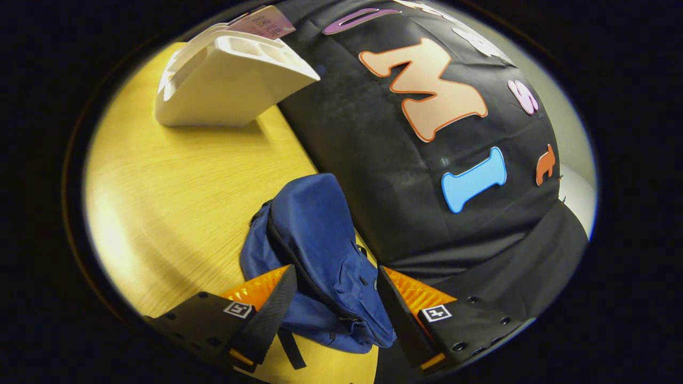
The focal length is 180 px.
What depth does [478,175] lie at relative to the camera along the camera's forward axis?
0.445 m

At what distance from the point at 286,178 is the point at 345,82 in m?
0.384

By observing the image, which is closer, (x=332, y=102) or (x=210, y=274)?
(x=210, y=274)

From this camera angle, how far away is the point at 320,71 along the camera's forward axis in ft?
1.365

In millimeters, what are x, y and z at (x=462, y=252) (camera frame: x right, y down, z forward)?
(523, 278, 571)

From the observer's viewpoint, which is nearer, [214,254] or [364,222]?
[214,254]

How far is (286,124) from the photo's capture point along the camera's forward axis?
0.508 m

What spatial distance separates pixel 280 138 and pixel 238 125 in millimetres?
161

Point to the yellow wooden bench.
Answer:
(176, 176)

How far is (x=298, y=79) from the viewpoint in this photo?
0.702ft

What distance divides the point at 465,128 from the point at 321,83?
0.489 metres

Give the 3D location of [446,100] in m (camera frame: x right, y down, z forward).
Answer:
(0.316, -0.332, 0.366)

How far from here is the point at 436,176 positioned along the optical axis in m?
0.486

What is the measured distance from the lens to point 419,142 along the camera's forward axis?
0.457 metres

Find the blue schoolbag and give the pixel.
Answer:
(320, 250)

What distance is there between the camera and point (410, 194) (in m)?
0.529

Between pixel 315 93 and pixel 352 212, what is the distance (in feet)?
1.585

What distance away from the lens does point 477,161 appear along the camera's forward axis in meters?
0.427

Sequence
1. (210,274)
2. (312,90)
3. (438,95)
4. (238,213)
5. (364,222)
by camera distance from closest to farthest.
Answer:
(210,274) < (238,213) < (438,95) < (312,90) < (364,222)
